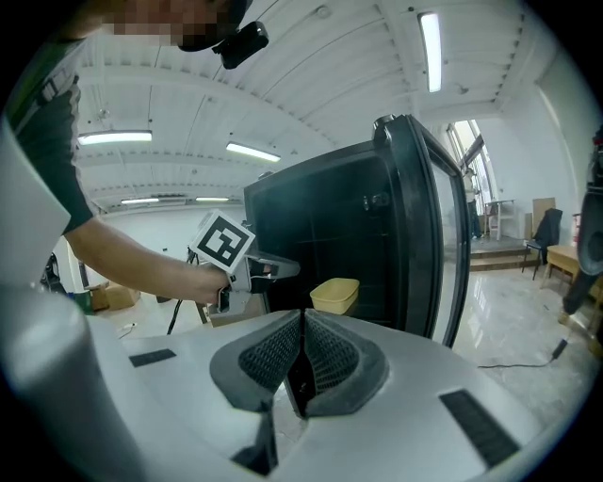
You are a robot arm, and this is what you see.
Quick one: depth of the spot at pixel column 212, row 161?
2.71 m.
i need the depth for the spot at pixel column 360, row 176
0.26 m.
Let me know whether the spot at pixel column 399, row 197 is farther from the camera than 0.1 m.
Yes.
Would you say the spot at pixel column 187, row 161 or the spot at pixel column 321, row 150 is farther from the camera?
The spot at pixel column 321, row 150.
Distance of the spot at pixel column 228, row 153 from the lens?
2.69 m.
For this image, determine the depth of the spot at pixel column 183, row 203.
4.03 m.
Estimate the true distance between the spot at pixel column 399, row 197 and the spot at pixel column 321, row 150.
3.70 m.
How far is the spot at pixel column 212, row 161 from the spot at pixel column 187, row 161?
0.56 m.
